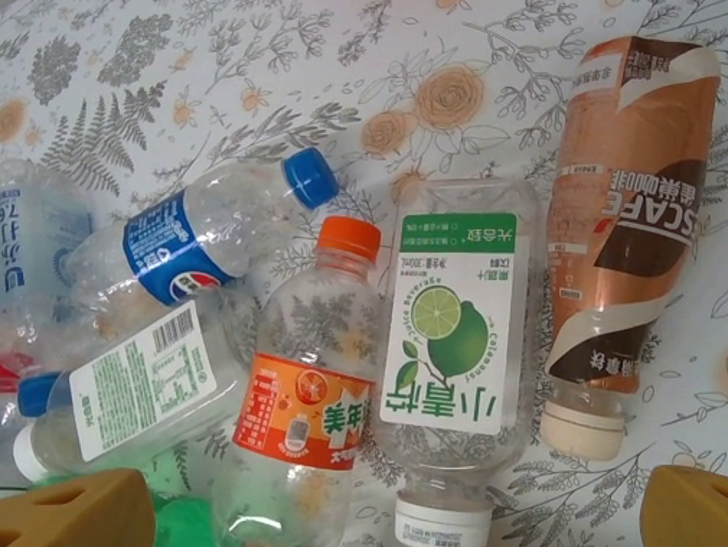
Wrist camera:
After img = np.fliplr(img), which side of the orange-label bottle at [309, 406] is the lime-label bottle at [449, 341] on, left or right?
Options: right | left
left
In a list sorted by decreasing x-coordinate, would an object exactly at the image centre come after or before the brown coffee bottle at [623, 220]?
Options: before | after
after
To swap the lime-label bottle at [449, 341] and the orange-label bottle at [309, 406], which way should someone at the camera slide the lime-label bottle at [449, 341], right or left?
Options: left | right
left
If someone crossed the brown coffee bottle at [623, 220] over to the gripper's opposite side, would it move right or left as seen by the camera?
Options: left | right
left
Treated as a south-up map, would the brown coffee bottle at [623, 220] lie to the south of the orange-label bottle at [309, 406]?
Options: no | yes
yes
